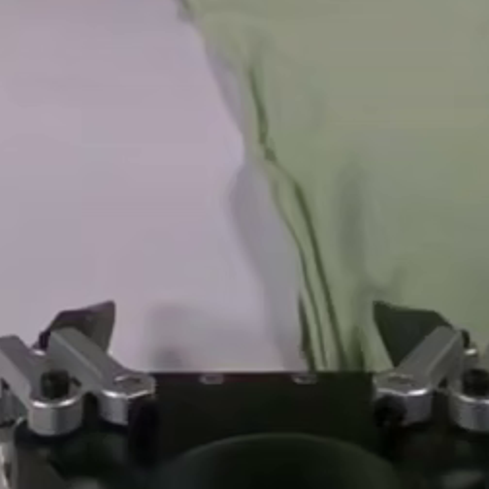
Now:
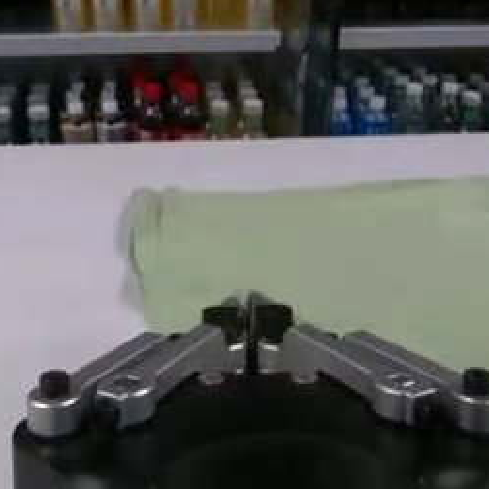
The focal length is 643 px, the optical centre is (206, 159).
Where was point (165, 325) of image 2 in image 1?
[169, 95]
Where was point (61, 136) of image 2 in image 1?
hidden
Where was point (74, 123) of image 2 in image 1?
out of view
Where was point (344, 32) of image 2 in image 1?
out of view
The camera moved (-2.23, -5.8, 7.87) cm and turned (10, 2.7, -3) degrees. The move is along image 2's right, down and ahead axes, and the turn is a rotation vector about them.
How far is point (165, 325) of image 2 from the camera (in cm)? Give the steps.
Match in image 1: (169, 95)
Lens distortion: small
With the camera's turn undone = (169, 95) rotated by (-10, -2.7, 3) degrees = (139, 205)
Shift in y = 205 − 325 = -120 px
Pixels from centre = 205 − 159 = 46 px
Depth = (focal length × move down − pixels from centre × move ahead) ÷ shift = (643 × (-5.8) − 46 × 7.87) ÷ (-120) = (-3729.4 − 362.02) ÷ (-120) = -4091.42 ÷ (-120) = 34.1 cm
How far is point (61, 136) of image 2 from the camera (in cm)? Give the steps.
Match in image 1: hidden, so can't triangulate
Depth by eye ≈ 129.6 cm
